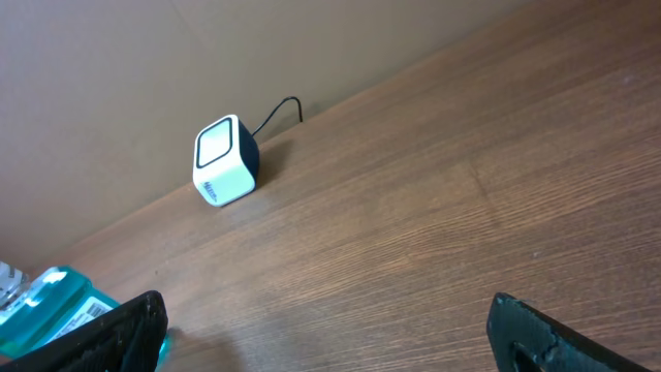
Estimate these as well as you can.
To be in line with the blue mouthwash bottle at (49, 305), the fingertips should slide 23.8 centimeters to the left.
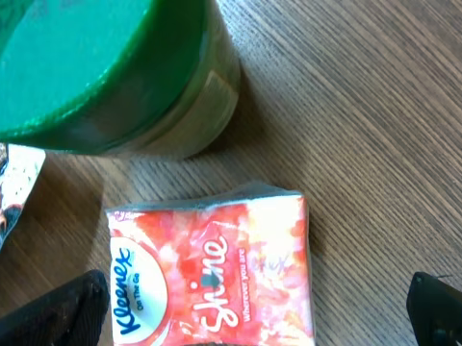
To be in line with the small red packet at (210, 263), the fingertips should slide 1.5 centimeters to the left.
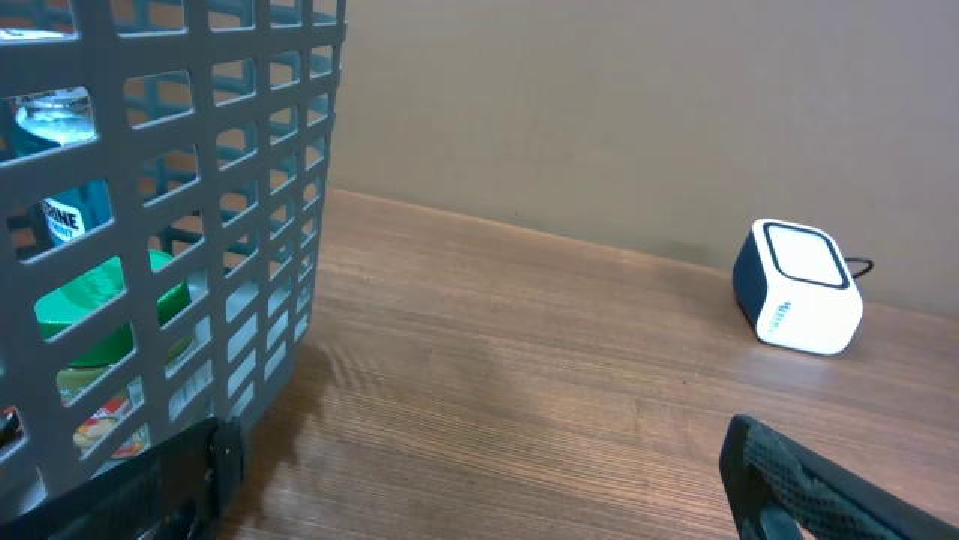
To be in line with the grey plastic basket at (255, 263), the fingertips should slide 9.8 centimeters to the left.
